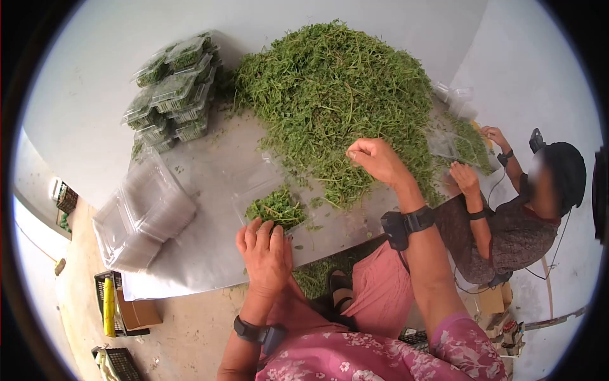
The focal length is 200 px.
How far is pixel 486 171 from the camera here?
1.867 ft

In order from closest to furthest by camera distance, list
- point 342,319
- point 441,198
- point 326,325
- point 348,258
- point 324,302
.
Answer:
point 326,325, point 441,198, point 342,319, point 324,302, point 348,258

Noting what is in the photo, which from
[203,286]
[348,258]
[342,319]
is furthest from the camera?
[348,258]

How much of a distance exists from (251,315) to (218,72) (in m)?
0.767

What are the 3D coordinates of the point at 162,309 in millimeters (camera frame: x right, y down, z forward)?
(-1042, 790, 878)

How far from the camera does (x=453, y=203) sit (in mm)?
716

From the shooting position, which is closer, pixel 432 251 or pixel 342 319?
pixel 432 251

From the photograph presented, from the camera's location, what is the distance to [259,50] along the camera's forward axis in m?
0.646

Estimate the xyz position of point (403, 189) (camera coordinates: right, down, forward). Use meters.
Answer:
(0.153, -0.012, 0.300)

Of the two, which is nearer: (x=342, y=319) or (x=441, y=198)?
(x=441, y=198)

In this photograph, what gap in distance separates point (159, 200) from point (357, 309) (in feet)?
1.504

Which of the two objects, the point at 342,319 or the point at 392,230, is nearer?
the point at 392,230

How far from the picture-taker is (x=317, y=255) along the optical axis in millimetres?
380

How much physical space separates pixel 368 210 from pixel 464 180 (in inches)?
13.74

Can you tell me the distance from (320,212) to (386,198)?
165 mm

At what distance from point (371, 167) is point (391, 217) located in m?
0.091

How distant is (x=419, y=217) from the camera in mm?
291

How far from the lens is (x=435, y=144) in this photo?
1.897 ft

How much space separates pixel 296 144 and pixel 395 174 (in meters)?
0.284

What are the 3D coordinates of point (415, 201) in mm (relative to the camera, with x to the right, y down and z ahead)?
(173, 9, 293)

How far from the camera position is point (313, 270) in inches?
43.02

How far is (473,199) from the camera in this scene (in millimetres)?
473

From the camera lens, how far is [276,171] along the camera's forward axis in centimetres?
46.4
